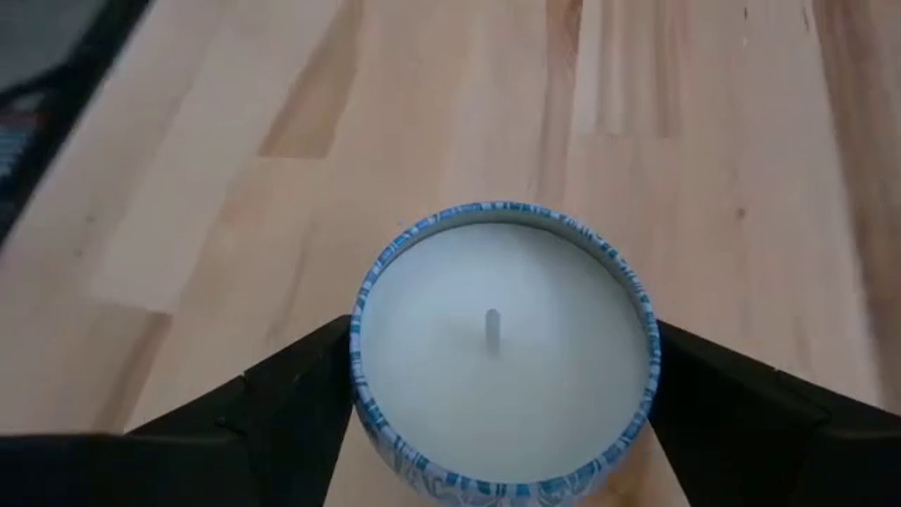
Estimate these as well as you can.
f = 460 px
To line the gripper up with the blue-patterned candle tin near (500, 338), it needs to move 0.2 cm to the left.
